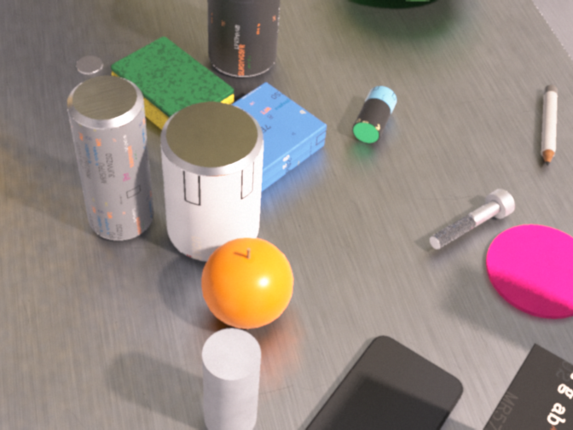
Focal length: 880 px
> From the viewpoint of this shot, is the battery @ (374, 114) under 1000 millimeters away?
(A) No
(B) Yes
B
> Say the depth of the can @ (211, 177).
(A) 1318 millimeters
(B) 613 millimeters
B
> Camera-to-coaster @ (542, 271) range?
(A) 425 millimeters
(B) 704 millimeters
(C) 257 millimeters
B
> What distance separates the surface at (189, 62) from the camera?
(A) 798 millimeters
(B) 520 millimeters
A
